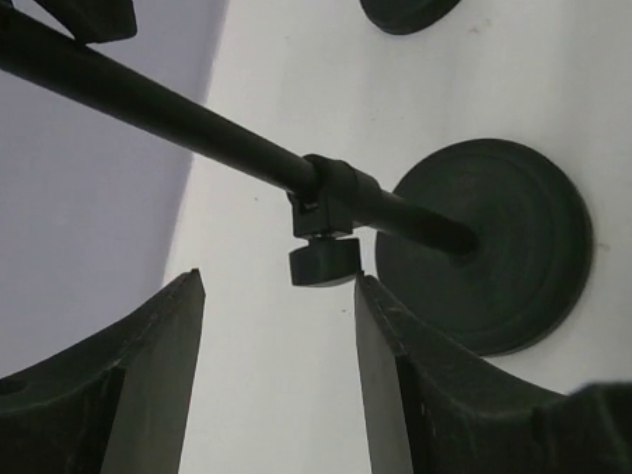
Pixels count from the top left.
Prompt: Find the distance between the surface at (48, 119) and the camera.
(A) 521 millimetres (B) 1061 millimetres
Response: A

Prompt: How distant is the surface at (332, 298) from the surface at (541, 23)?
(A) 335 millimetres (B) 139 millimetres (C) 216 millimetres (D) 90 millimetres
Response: C

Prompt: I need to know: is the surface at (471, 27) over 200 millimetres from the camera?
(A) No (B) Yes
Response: B

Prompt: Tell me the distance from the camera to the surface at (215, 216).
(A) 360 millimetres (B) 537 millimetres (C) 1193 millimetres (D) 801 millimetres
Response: B

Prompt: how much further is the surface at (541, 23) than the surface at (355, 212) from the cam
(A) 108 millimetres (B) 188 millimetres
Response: A

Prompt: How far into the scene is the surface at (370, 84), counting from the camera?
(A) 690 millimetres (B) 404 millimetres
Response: B

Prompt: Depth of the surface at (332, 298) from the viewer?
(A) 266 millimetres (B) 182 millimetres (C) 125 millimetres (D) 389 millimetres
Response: D

